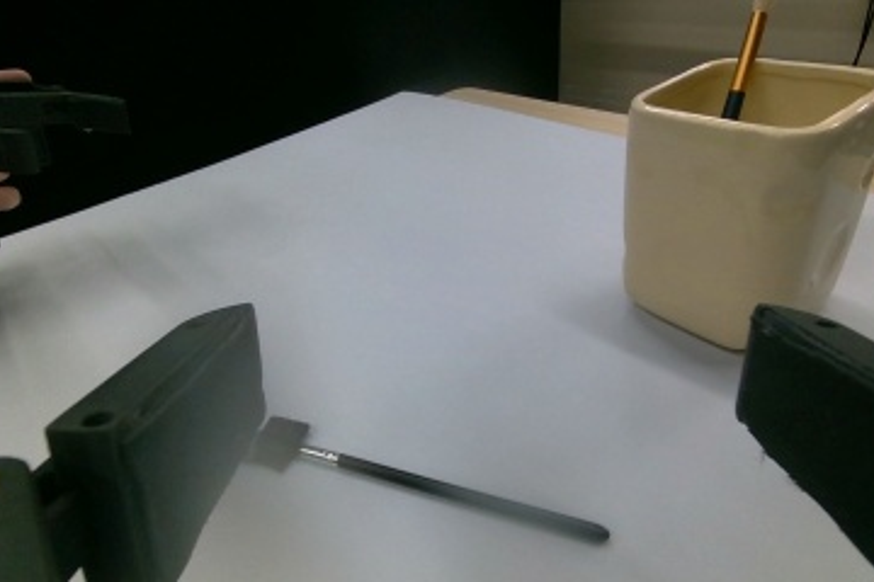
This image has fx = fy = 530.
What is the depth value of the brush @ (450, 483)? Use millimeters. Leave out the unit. 215
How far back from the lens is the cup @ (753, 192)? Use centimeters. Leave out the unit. 19.6
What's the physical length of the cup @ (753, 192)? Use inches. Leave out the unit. 5.3
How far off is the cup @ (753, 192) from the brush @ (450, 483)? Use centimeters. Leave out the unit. 16.3
